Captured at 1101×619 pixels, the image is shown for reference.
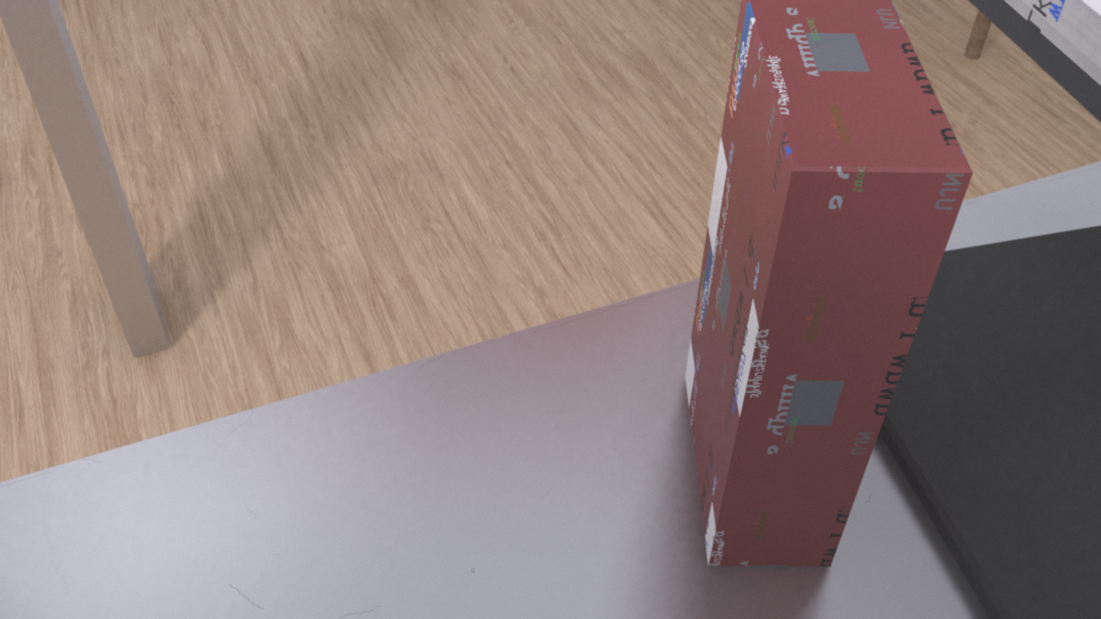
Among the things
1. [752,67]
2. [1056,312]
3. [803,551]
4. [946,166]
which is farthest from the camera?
[1056,312]

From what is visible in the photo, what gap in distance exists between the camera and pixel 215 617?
1.099 ft

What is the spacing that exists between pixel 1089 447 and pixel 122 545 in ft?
1.11

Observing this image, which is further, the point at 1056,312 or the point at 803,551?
the point at 1056,312

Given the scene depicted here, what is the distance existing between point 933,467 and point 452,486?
0.17 metres

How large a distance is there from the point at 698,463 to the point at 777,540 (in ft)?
0.15

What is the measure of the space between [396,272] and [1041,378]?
1.16 m

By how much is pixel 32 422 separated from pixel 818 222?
4.140 feet

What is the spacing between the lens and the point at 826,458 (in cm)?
30.9

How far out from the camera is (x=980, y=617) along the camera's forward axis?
0.34 metres

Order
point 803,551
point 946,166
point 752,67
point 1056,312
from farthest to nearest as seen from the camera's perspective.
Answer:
point 1056,312 > point 803,551 > point 752,67 > point 946,166

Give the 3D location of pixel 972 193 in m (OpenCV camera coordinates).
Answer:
(0.656, -0.180, 1.632)

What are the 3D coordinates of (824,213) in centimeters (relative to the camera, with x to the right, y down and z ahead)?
(6.4, -2.2, 24.4)

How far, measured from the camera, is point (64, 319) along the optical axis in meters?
1.41

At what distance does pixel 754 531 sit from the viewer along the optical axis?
0.34 meters

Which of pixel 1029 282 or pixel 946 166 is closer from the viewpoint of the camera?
pixel 946 166

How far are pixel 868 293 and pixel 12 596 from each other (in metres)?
0.28

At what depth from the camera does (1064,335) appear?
0.41m

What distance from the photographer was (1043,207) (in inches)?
19.27

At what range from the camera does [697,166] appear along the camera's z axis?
1.67 metres

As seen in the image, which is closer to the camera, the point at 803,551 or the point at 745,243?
the point at 745,243

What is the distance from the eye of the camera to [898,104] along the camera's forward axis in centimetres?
25.4

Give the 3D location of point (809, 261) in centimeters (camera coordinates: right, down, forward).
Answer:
(6.3, -1.2, 25.5)
